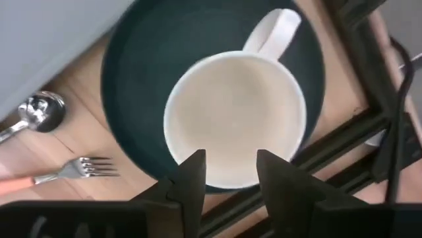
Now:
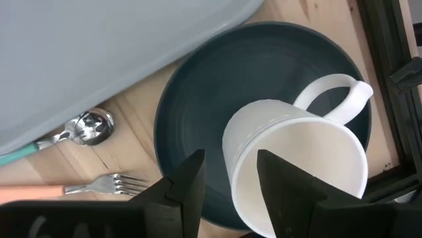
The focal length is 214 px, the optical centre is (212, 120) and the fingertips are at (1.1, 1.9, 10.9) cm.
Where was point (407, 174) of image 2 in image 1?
[374, 114]
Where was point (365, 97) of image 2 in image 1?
[293, 24]
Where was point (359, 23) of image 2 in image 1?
out of view
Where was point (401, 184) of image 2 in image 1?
[369, 124]
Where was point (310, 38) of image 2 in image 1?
out of view
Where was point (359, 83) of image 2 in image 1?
[285, 11]
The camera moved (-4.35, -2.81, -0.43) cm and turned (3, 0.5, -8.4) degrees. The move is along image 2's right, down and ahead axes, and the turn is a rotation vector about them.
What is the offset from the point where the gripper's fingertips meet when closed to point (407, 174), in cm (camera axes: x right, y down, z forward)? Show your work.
In image 1: (374, 114)
Lens distortion: small
Without the rotation = (374, 114) rotated by (-3, -0.5, 8.4) degrees = (370, 149)
Shift in x = 370 - 407 = -37 px
Pixels from centre = 370 - 212 = 158 px
Depth = (focal length * move right - pixels from centre * move ahead) / shift = (214 * (-4.35) - 158 * (-0.43)) / (-37) = (-930.9 - (-67.94)) / (-37) = -862.96 / (-37) = 23.3 cm
Right of the camera ≈ 21.6 cm
Down from the camera ≈ 5.9 cm
From the fingertips = (right, down, depth) - fingertips = (21.6, 5.9, 23.3) - (1.1, 1.9, 10.9) = (20.5, 4.0, 12.4) cm
Between the fingers? no
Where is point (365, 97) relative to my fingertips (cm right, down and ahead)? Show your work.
In image 1: (293, 24)
Lens distortion: small
Without the rotation = (293, 24) rotated by (-3, -0.5, 8.4) degrees = (301, 50)
Shift in x = 301 - 365 = -64 px
Pixels from centre = 301 - 212 = 89 px
Depth = (focal length * move right - pixels from centre * move ahead) / shift = (214 * (-4.35) - 89 * (-0.43)) / (-64) = (-930.9 - (-38.27)) / (-64) = -892.63 / (-64) = 13.9 cm
Right of the camera ≈ 10.1 cm
Down from the camera ≈ -1.5 cm
From the fingertips = (right, down, depth) - fingertips = (10.1, -1.5, 13.9) - (1.1, 1.9, 10.9) = (9.0, -3.4, 3.0) cm
Between the fingers? no
